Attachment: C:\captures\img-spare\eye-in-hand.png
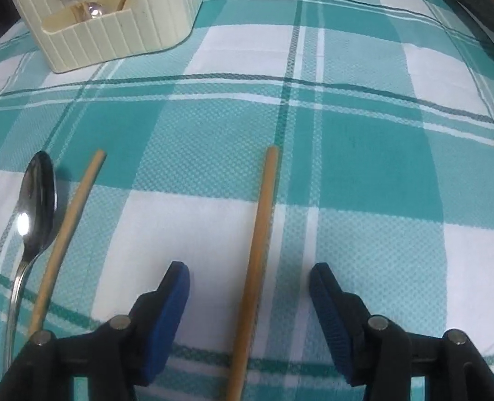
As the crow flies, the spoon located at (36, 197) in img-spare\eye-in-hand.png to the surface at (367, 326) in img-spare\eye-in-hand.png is 173 millimetres.
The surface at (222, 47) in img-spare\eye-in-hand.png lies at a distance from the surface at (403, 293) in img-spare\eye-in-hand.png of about 213 millimetres.
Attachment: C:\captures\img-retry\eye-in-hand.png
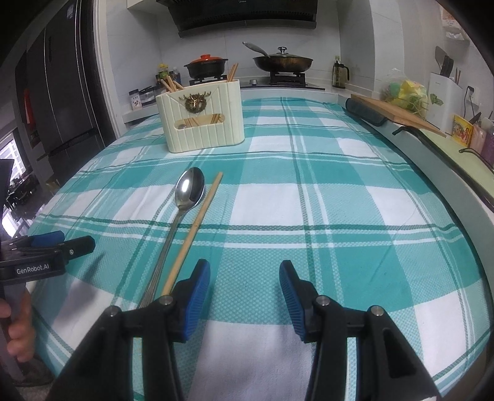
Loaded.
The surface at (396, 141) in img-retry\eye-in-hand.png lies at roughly 293 millimetres from the camera.
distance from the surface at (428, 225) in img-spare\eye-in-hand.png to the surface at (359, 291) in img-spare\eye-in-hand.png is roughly 54 millimetres
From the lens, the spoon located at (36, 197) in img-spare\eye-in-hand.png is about 130 millimetres away.
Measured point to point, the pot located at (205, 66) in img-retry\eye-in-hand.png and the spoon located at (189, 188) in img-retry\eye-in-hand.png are 915 millimetres apart.
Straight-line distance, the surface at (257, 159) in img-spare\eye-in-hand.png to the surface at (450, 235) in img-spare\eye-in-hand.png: 117 millimetres.
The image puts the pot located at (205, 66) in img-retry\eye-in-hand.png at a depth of 754 millimetres.
